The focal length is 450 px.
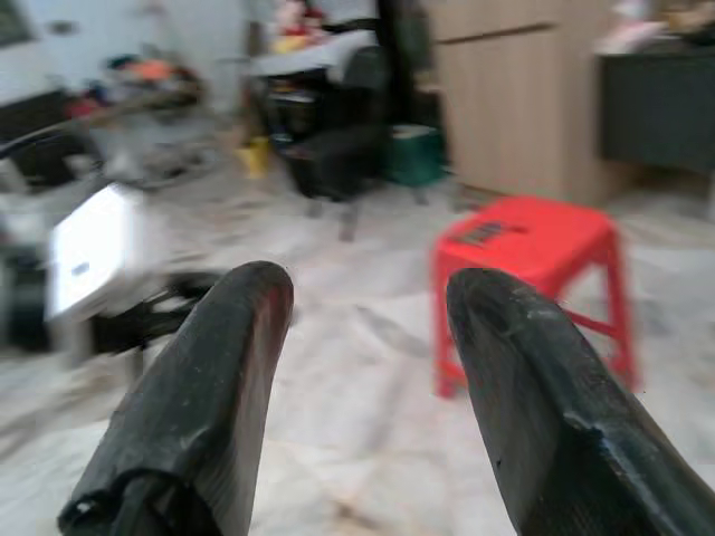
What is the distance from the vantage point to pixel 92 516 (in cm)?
5.6

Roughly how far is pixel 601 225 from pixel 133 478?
950 millimetres

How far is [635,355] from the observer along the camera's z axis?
1.089 meters

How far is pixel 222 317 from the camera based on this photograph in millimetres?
69

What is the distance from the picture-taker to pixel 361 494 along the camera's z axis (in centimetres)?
96.8

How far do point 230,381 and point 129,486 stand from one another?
0.018m

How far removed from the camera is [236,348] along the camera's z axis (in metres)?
0.064

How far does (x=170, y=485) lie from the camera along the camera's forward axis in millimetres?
57

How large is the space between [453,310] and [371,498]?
3.237 feet

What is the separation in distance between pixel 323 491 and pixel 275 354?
1.032m

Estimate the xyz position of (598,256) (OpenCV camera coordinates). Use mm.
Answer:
(472, -12, 862)

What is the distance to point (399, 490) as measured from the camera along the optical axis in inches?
37.42

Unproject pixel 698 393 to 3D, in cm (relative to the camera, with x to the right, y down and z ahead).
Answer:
(74.6, 28.5, 96.2)

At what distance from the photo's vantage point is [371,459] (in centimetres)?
103.1

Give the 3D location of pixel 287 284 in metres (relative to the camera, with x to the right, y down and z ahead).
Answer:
(-0.016, 0.005, 0.108)

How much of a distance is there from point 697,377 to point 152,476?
1248mm

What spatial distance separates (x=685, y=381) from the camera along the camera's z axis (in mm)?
995

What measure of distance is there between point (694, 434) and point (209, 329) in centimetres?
113.6
